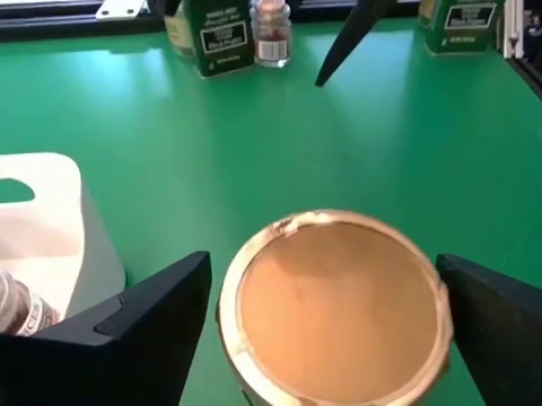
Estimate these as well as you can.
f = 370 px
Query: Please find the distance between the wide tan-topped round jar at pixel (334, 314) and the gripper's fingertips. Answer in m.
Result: around 0.023 m
